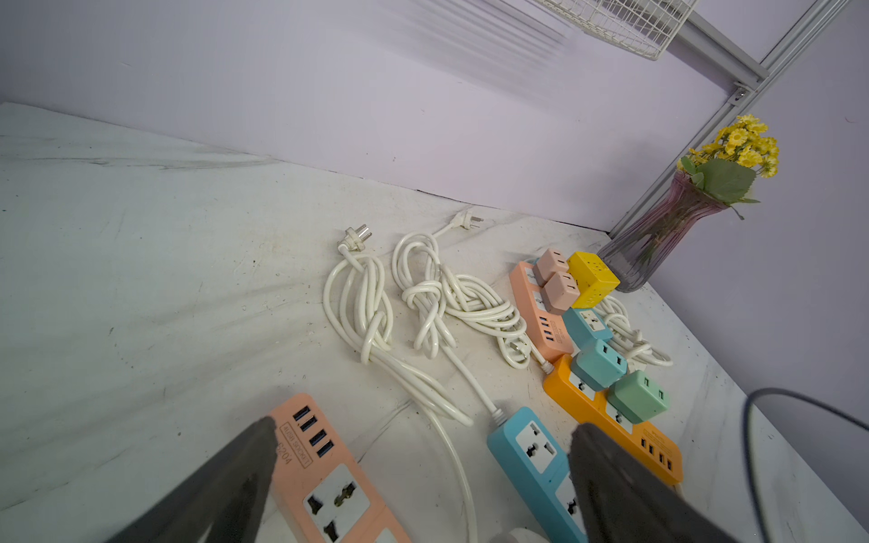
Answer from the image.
Q1. Depth to the teal adapter located at (599, 364), please. Use a full sentence.
A1. The picture puts the teal adapter located at (599, 364) at a depth of 357 mm.

Q2. To get my fingers lined up with the teal adapter located at (599, 364), which way and how far do I move sideways? Use a full sentence.
A2. The TCP must translate sideways to align with the teal adapter located at (599, 364), by 201 mm to the right.

